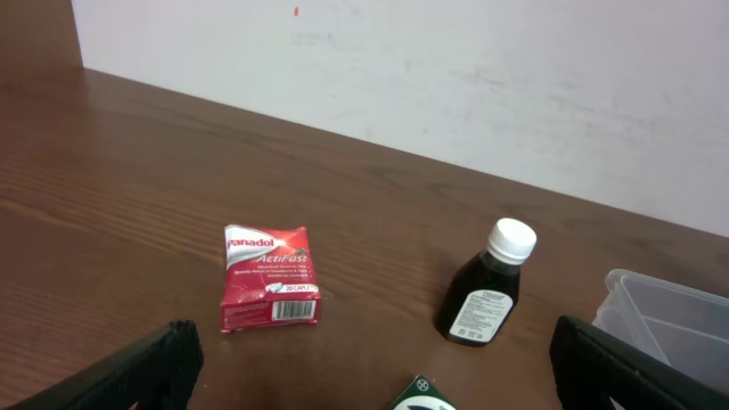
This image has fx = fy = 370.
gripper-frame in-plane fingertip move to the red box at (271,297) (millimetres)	68 left, 104 down
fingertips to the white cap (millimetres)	189
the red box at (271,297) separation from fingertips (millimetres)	186
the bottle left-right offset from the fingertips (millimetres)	86 right
